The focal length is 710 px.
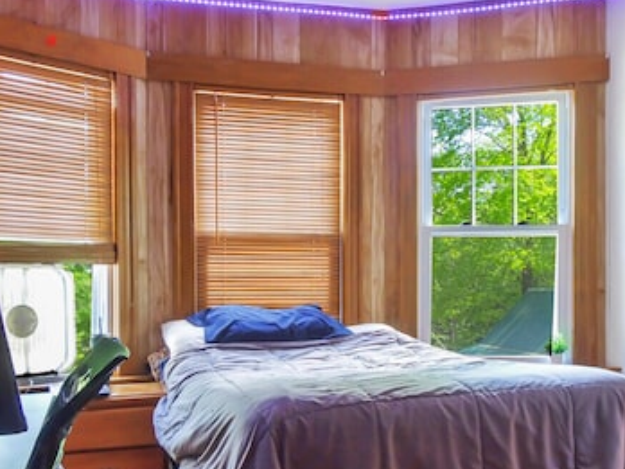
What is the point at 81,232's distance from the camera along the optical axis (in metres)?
3.54

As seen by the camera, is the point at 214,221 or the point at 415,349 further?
the point at 214,221

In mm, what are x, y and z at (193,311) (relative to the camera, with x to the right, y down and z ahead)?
(-650, 423, 3838)

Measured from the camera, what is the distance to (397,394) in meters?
2.12

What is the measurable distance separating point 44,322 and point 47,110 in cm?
105

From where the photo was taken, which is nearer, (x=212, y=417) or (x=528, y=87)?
(x=212, y=417)

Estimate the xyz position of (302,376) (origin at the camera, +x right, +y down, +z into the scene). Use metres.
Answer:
(-0.03, 0.50, 2.45)

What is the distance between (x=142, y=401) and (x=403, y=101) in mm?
2243

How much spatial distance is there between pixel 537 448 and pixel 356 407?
600 mm

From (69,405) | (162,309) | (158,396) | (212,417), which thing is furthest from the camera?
(162,309)

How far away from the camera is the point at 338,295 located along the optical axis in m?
4.11

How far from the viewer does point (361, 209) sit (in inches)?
163

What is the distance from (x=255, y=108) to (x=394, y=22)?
3.22 feet

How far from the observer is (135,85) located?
379cm

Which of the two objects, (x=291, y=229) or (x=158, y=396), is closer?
(x=158, y=396)

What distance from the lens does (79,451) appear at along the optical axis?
10.0 feet

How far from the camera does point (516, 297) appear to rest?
410cm

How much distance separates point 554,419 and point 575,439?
0.32 feet

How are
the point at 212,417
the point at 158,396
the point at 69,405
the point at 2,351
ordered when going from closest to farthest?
1. the point at 2,351
2. the point at 69,405
3. the point at 212,417
4. the point at 158,396

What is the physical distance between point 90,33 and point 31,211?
977 mm

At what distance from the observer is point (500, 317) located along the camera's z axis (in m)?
4.11

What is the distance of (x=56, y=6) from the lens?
140 inches

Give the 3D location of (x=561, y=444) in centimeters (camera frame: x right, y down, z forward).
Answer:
(78, 66, 218)
